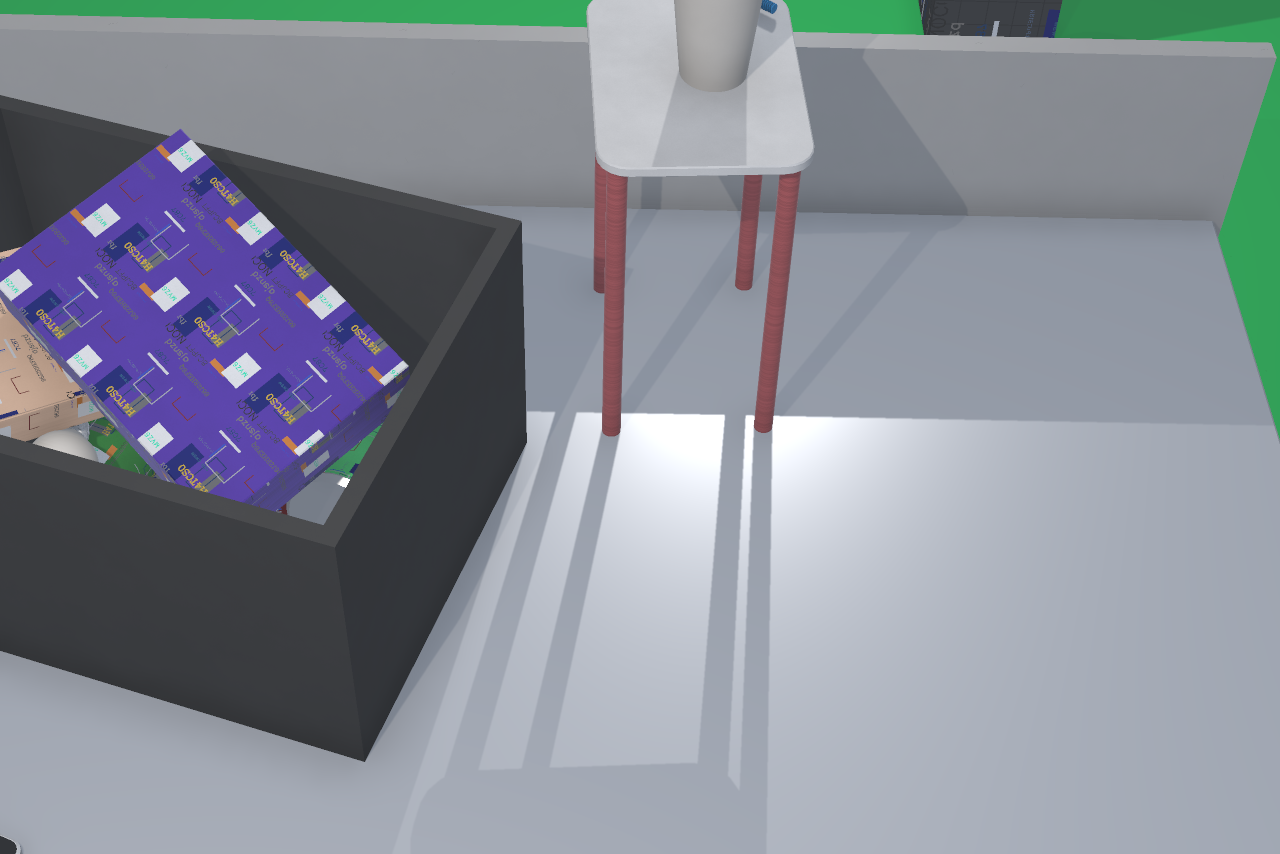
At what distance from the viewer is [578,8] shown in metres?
2.998

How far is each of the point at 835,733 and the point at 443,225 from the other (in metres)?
0.430

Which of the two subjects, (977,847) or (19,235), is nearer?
(977,847)

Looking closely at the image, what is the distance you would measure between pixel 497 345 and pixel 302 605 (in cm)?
25.1

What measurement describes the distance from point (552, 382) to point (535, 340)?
0.159 ft

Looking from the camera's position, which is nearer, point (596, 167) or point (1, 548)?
point (1, 548)

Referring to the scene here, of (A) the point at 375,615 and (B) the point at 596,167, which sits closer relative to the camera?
(A) the point at 375,615

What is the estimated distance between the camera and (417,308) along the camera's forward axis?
4.496ft

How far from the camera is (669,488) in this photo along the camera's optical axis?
1429 mm

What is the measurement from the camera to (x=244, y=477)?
3.844 feet

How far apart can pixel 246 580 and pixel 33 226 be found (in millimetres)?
436

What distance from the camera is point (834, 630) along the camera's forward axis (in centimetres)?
134.3

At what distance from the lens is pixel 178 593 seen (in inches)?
46.77

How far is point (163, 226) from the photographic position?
1.224 meters

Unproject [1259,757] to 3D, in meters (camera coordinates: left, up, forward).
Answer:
(-0.411, -0.219, 1.281)

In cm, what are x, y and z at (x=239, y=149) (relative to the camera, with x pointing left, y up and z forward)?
(33.2, 23.0, 160.2)

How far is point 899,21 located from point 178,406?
203.4cm

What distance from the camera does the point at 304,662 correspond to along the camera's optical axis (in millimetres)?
1197

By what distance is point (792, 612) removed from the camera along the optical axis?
1.353m

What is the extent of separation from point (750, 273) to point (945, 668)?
15.57 inches

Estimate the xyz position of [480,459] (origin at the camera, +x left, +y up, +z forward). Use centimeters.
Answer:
(11.1, -2.3, 134.5)
